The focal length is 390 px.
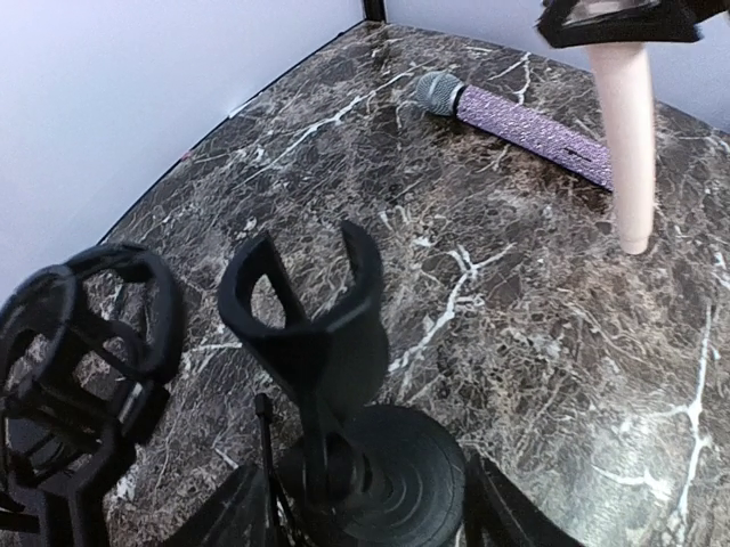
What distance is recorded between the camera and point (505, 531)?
2.46 inches

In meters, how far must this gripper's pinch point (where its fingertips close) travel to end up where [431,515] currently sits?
0.148

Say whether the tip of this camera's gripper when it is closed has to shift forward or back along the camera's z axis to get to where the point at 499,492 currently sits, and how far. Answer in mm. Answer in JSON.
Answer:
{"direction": "back", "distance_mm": 22}

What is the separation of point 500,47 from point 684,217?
363 millimetres

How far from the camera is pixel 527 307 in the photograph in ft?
0.911

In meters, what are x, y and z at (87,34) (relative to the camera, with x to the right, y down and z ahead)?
(-0.284, -0.254, 0.291)

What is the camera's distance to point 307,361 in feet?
0.278

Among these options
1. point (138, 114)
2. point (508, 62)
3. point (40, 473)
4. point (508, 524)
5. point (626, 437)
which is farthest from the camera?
point (508, 62)

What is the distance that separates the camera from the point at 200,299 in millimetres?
329

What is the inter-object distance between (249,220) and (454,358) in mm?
230

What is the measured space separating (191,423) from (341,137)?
32.4cm

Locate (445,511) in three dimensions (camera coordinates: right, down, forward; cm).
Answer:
(5.4, 14.2, 20.2)

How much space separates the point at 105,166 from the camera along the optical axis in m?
0.388

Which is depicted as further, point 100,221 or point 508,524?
point 100,221

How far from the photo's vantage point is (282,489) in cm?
22.9

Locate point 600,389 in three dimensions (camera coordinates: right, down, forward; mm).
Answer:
(175, 81, 234)

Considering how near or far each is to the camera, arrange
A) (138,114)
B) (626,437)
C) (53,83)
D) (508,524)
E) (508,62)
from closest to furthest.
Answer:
1. (508,524)
2. (626,437)
3. (53,83)
4. (138,114)
5. (508,62)

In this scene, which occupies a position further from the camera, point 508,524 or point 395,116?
point 395,116

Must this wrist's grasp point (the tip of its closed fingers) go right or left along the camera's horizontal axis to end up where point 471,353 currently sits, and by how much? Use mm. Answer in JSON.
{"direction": "right", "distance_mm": 80}

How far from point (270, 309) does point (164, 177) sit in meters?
0.263

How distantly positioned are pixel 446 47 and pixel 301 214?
365mm

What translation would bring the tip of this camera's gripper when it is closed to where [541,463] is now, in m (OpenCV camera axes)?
(0.120, 0.070, 0.125)

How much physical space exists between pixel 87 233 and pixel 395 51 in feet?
1.608

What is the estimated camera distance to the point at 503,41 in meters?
0.540

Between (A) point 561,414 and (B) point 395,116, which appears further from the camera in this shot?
(B) point 395,116

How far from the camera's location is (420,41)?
1.717 feet

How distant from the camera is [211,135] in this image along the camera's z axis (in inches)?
18.35
